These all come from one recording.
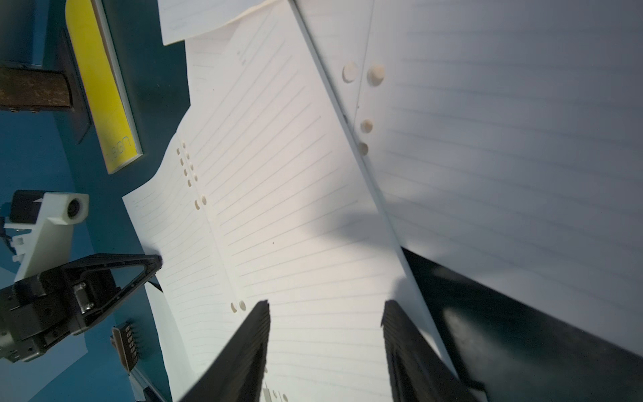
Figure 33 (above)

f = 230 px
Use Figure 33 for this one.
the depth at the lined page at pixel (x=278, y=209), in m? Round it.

0.14 metres

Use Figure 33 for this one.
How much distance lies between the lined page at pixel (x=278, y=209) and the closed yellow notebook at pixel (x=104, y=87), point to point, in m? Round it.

0.31 metres

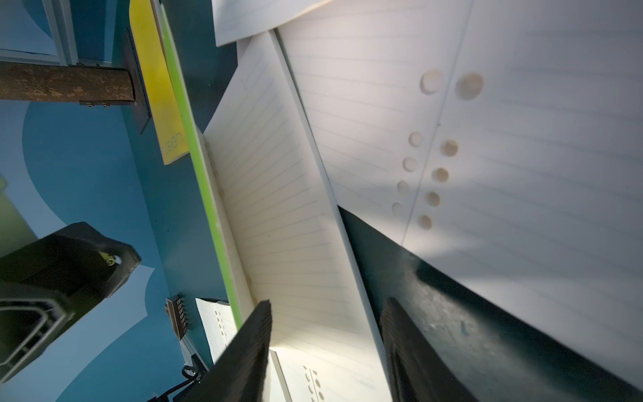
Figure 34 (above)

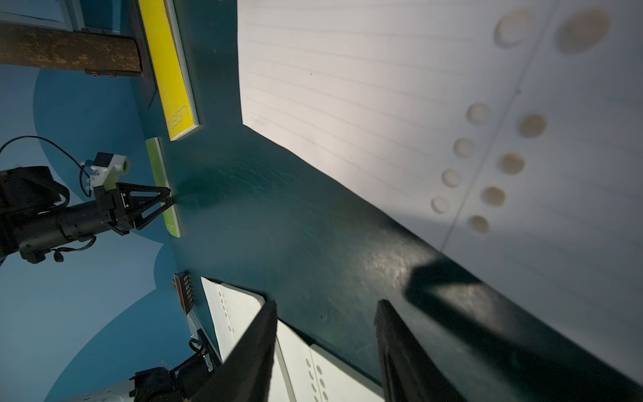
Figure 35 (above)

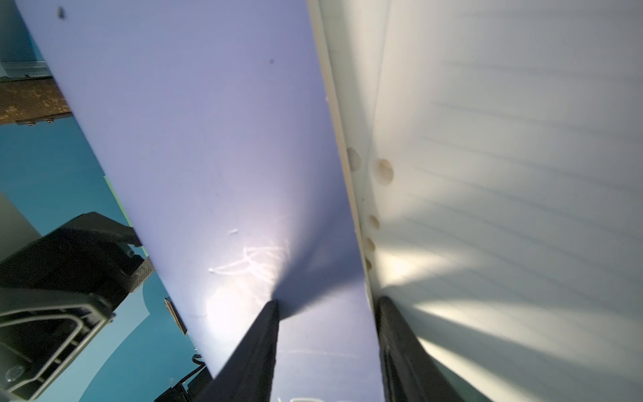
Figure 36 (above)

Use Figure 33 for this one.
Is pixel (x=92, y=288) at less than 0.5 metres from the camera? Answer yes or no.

yes

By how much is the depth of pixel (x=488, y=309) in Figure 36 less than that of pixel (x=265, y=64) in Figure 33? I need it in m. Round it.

0.06 metres

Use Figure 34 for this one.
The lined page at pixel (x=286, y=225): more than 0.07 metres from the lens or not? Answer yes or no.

yes

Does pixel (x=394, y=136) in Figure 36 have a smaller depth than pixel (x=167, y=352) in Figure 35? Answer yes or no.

yes

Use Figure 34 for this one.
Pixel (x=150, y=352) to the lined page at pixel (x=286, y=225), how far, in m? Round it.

0.82 metres

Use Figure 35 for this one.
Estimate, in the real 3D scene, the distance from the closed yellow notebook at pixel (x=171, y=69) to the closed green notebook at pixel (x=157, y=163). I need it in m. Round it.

0.30 metres

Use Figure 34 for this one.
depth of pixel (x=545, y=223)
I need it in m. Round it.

0.07 metres

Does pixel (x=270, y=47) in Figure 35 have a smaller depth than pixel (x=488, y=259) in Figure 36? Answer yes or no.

no

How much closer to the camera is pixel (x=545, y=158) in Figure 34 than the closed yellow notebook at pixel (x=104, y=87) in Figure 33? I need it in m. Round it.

0.21 metres

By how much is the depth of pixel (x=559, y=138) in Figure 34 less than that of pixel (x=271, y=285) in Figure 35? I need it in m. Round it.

0.14 metres

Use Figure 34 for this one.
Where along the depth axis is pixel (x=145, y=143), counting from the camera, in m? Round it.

0.48 metres

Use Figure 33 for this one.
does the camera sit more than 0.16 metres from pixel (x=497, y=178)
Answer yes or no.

no

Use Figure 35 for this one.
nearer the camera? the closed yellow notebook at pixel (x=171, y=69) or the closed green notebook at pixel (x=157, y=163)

the closed yellow notebook

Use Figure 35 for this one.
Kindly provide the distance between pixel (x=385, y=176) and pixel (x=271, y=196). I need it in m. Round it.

0.10 metres

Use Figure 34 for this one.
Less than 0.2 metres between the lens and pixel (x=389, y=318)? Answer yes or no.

yes

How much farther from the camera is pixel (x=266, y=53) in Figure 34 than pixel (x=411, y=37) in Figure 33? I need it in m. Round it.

0.05 metres

